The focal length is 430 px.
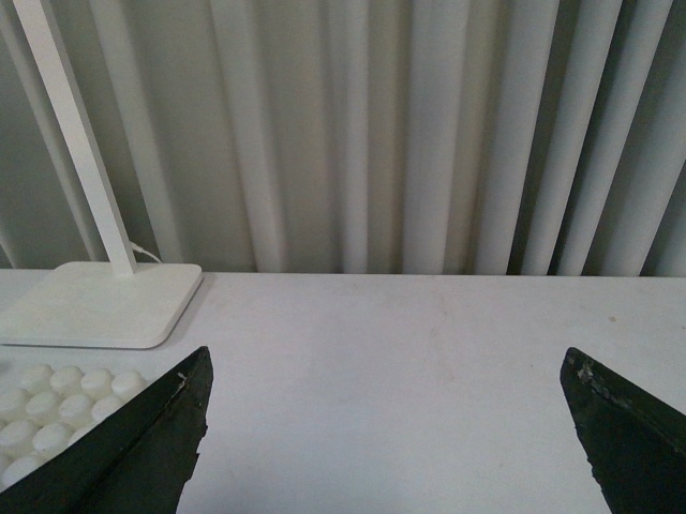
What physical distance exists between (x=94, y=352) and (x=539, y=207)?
57.3 cm

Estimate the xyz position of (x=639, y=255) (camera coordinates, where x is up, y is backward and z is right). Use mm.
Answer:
(9, -569, 398)

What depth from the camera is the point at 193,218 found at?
0.649 m

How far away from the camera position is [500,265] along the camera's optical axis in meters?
0.617

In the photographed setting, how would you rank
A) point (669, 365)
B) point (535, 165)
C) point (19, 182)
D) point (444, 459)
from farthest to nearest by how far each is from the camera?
point (19, 182), point (535, 165), point (669, 365), point (444, 459)

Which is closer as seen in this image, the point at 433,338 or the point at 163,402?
the point at 163,402

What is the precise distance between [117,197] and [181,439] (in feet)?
2.081

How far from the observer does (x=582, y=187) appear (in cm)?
55.0

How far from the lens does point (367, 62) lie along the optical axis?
502mm

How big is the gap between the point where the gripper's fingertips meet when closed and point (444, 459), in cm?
28.8

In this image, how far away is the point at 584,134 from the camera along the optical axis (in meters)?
0.509

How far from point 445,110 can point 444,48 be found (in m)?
0.068

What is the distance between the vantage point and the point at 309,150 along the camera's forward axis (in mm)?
581

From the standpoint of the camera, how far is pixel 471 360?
1.450 ft

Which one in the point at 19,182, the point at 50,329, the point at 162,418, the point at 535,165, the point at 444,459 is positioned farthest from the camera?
the point at 19,182

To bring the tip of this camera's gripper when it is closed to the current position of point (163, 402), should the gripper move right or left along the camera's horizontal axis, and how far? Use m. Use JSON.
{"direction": "left", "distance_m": 0.041}

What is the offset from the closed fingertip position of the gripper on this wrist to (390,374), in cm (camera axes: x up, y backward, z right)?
(-9.0, -32.7, 3.9)

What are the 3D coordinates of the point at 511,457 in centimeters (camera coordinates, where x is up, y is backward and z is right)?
(-15.8, -34.2, 13.6)

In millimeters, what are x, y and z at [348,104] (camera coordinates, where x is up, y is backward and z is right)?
(193, -521, 6)

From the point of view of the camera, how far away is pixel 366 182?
22.52 inches

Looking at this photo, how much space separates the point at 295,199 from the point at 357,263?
13.1cm

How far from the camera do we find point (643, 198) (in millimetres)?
531

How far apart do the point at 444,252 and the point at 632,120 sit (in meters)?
0.280

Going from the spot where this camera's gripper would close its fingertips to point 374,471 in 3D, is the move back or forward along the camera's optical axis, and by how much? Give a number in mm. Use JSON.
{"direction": "forward", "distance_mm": 235}

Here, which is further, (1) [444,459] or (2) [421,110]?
(2) [421,110]

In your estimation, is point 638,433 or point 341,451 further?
point 341,451

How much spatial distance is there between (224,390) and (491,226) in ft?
1.334
